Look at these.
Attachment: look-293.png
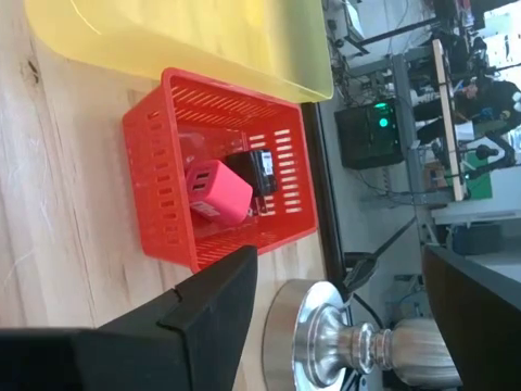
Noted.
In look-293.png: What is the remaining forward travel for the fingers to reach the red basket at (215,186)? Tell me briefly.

I'd say 0.129 m.

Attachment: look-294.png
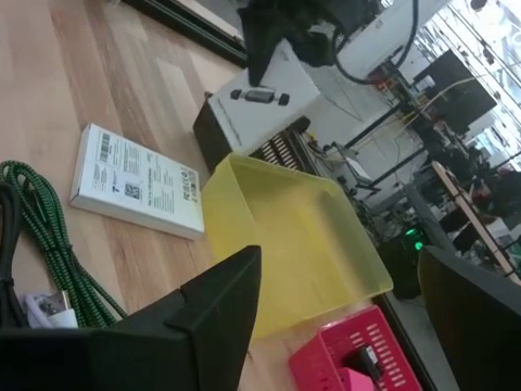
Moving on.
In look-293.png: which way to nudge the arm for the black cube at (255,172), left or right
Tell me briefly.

Hmm, left.

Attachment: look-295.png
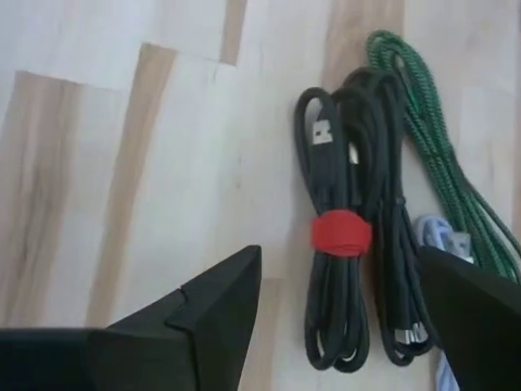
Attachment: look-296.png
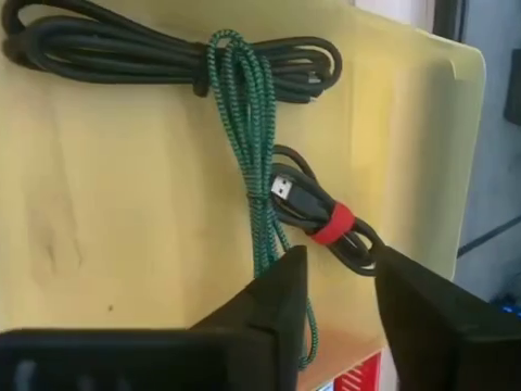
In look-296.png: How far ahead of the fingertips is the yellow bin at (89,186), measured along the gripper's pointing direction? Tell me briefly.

It's 0.051 m.

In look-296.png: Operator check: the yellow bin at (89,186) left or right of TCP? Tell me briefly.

left

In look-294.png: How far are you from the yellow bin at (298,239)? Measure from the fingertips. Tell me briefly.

0.403 m from the fingertips.

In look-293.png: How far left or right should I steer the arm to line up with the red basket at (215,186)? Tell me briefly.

I'd say 0.074 m to the left.

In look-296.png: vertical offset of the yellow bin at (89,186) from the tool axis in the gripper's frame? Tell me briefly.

Approximately 0.006 m up.

